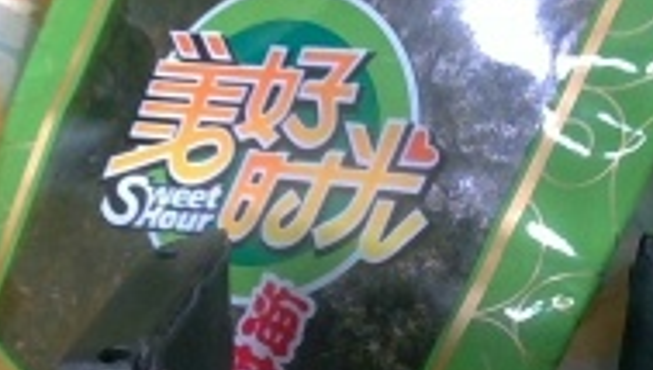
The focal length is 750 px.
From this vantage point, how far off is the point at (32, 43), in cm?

Looking through the camera, the point at (32, 43) is about 13.7 centimeters away.

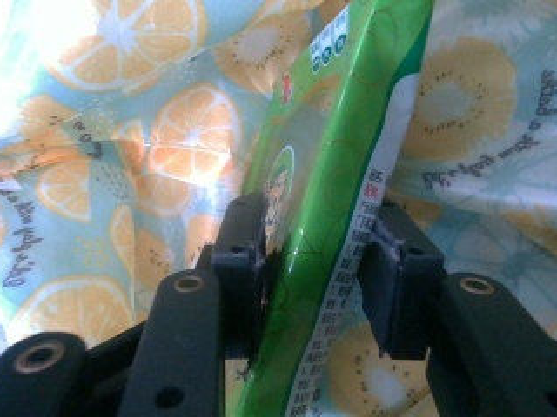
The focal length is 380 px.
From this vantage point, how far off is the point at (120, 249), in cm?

Looking through the camera, the point at (120, 249) is about 14.6 centimeters away.

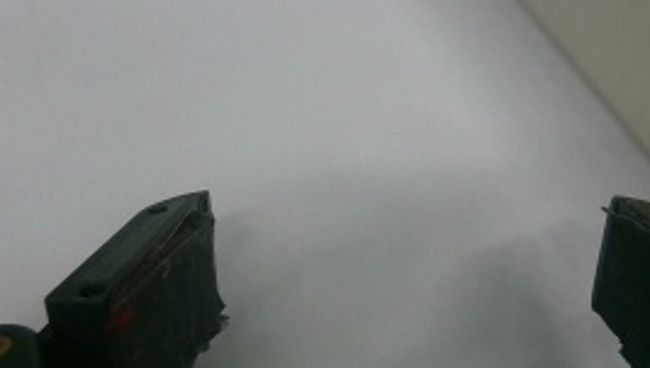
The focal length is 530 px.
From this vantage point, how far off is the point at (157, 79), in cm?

Looking through the camera, the point at (157, 79) is about 14.6 centimeters away.

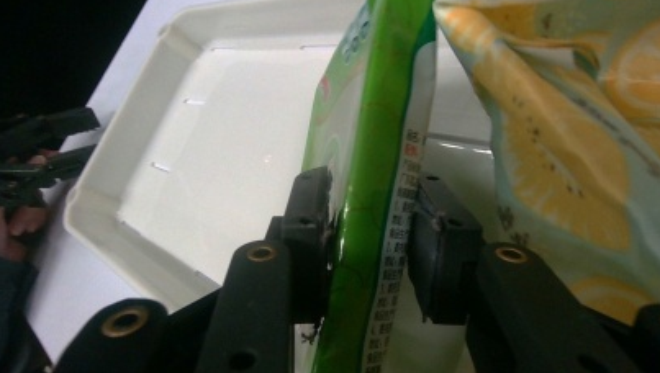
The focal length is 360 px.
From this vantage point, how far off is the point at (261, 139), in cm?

Looking through the camera, the point at (261, 139) is about 25.2 centimeters away.

